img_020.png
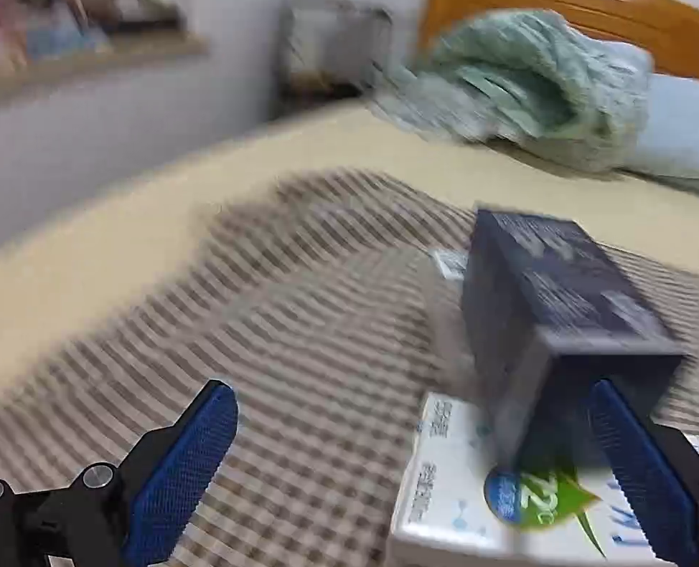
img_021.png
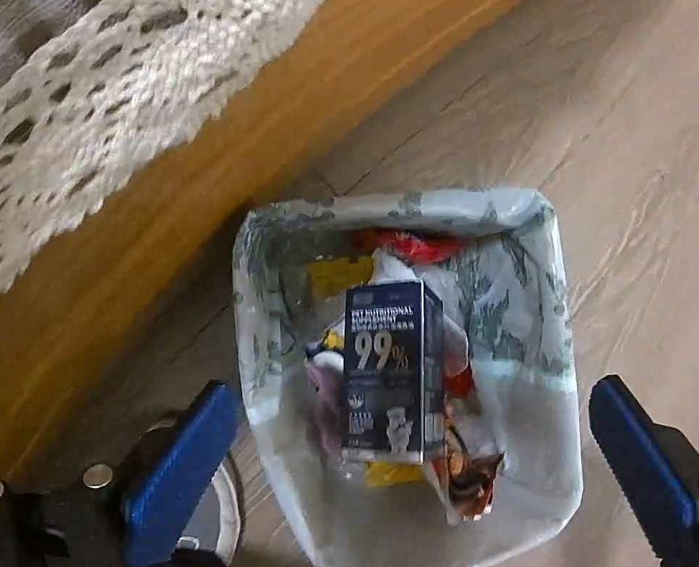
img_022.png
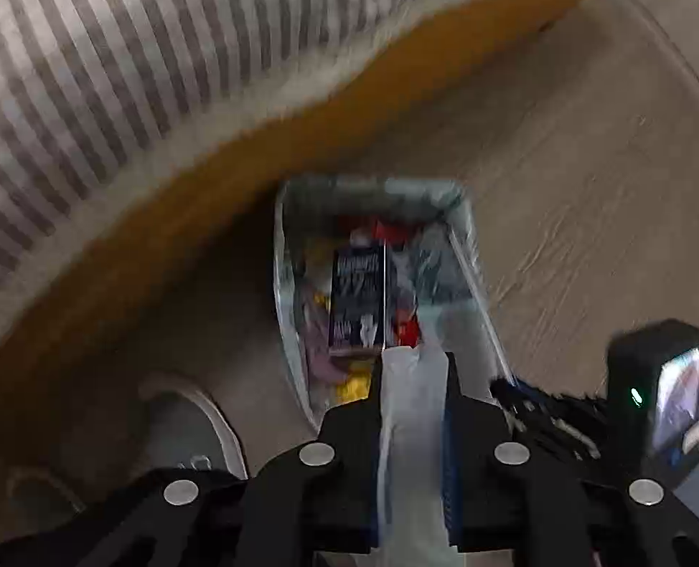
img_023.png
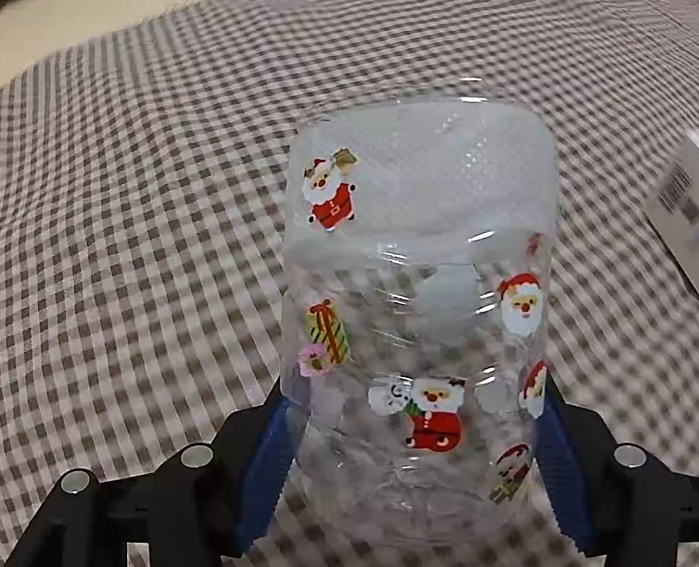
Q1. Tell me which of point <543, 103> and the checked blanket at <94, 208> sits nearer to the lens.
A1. checked blanket at <94, 208>

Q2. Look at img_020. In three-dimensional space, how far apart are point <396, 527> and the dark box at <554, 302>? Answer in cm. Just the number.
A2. 9.0

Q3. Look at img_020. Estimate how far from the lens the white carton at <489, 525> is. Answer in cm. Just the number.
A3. 12.5

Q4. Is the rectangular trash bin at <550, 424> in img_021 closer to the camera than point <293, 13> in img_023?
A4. Yes

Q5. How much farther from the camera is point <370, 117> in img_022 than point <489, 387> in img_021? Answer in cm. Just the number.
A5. 12.7

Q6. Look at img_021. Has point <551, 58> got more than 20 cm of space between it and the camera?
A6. Yes

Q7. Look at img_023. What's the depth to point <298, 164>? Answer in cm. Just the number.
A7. 9.9

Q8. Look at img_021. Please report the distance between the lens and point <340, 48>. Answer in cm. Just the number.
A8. 15.9

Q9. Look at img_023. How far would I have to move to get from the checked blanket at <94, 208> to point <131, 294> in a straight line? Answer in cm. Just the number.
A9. 7.4

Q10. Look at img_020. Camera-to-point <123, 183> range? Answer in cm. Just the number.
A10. 117.9

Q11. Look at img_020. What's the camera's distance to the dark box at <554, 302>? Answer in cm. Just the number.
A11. 13.3

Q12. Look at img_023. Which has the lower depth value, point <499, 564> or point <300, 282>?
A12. point <300, 282>

